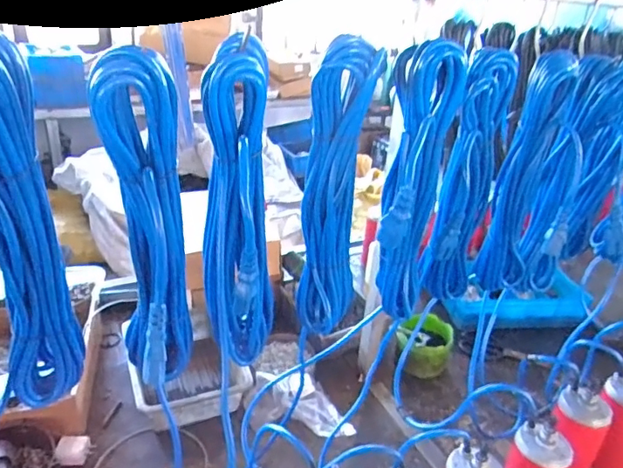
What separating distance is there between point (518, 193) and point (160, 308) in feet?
1.664

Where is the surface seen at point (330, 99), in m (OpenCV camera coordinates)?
(0.018, -0.133, 0.487)

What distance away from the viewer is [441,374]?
3.331ft

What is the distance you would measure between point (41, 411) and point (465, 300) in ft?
2.886

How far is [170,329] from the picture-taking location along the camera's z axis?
514 mm

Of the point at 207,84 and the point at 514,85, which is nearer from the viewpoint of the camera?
the point at 207,84

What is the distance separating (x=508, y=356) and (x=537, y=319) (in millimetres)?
156

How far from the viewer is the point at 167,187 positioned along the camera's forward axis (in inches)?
17.15

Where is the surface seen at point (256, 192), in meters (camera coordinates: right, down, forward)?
(-0.055, -0.042, 0.500)

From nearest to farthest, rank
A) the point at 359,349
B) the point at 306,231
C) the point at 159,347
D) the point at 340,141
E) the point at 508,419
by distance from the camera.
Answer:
the point at 159,347 < the point at 340,141 < the point at 306,231 < the point at 508,419 < the point at 359,349

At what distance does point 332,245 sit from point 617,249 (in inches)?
22.15

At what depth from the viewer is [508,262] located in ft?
2.431

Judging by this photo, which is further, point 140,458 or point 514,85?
point 140,458

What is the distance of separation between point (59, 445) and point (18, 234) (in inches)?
20.77

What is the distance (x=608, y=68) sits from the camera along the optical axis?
63.5 cm

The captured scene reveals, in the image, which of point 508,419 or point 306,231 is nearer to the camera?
point 306,231

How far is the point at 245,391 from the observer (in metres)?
0.903

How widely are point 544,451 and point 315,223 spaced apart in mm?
456

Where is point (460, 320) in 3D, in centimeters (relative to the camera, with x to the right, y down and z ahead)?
(35.2, 20.4, 117.0)

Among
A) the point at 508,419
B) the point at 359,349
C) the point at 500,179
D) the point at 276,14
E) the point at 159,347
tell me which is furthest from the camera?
the point at 359,349

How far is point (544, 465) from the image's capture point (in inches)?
26.28

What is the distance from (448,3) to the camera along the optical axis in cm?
67.4

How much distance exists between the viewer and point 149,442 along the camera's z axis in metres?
0.838
